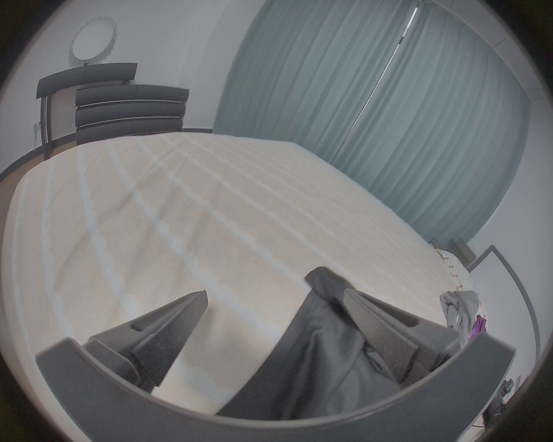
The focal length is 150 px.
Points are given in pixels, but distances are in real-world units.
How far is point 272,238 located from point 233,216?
6.9 cm

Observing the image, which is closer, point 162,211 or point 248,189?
point 162,211

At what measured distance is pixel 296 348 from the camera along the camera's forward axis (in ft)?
0.384

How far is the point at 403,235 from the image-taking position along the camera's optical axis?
594 millimetres

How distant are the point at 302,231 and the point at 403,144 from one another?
136.6cm

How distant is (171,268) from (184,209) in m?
0.093

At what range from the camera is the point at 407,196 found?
1.052 metres

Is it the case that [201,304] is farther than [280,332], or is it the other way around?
[280,332]

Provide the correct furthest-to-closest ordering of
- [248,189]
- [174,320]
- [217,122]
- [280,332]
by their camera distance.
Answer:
[217,122] > [248,189] > [280,332] > [174,320]

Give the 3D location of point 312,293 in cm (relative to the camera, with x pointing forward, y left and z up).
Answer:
(17.4, -4.6, -9.2)

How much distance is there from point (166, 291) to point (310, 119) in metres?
1.556

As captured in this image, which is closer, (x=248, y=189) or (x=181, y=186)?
(x=181, y=186)

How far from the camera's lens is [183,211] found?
0.188 metres

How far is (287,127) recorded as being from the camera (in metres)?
1.348

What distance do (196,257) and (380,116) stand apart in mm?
1522

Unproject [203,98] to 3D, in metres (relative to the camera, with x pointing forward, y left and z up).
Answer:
(1.384, 0.880, 1.493)

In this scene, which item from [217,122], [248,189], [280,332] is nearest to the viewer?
[280,332]

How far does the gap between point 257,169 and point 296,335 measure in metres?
0.373

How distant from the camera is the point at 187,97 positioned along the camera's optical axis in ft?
3.958

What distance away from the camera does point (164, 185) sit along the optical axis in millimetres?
207

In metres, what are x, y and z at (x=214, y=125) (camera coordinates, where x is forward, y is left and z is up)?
(1.780, 0.859, 1.343)

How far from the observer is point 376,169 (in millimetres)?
1116

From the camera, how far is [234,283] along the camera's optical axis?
0.149m
